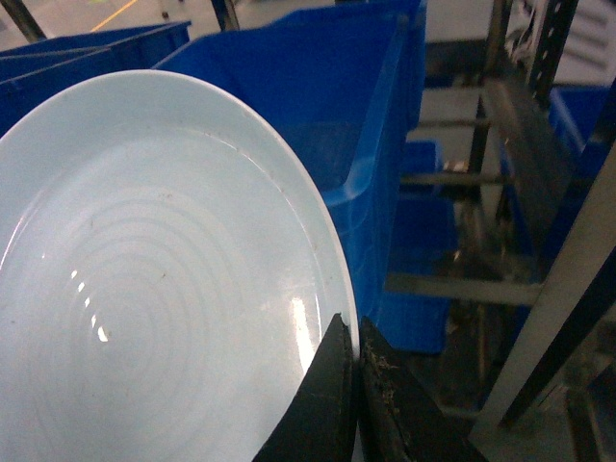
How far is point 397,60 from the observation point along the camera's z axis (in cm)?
40.9

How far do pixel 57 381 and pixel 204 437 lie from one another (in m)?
0.063

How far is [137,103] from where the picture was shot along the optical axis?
0.437 ft

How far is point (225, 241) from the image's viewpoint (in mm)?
127

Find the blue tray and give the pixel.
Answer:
[380,231]

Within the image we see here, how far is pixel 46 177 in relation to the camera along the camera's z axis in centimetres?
14.9

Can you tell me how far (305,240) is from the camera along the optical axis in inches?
4.39

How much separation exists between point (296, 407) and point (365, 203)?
19.0 centimetres

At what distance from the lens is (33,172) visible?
0.480ft

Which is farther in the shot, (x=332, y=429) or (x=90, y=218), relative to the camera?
(x=90, y=218)

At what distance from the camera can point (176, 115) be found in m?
0.131

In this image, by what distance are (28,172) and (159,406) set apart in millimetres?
101

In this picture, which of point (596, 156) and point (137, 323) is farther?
point (596, 156)

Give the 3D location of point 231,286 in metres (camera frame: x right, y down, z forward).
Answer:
(-0.026, 0.014, 0.123)

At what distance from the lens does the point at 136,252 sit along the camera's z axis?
139mm

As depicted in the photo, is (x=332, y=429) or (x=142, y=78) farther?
(x=142, y=78)

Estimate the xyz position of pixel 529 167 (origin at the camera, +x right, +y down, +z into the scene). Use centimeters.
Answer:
(32.1, -10.9, 57.0)

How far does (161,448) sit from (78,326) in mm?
56
